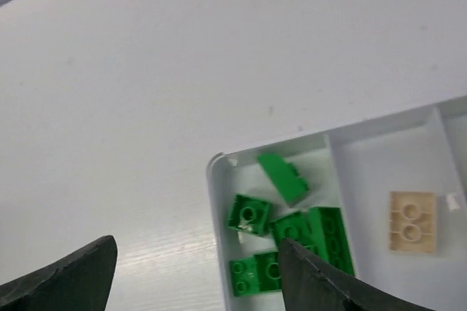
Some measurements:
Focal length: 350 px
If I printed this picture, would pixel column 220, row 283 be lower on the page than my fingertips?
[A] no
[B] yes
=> B
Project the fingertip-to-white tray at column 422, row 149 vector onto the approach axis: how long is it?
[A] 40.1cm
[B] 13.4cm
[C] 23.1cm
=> B
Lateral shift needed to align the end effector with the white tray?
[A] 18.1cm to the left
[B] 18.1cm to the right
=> B
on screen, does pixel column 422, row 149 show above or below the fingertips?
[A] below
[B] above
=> B
